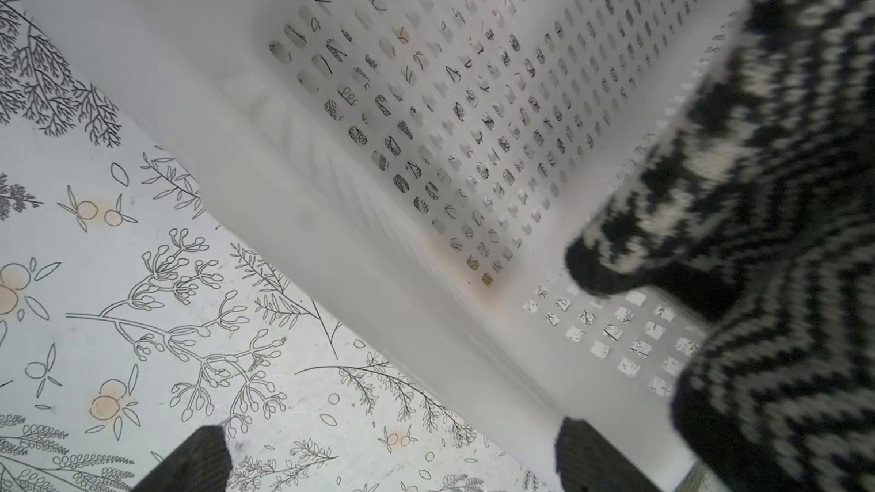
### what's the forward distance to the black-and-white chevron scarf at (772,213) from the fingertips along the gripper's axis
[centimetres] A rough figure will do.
around 5 centimetres

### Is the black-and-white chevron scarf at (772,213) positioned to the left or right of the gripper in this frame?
right

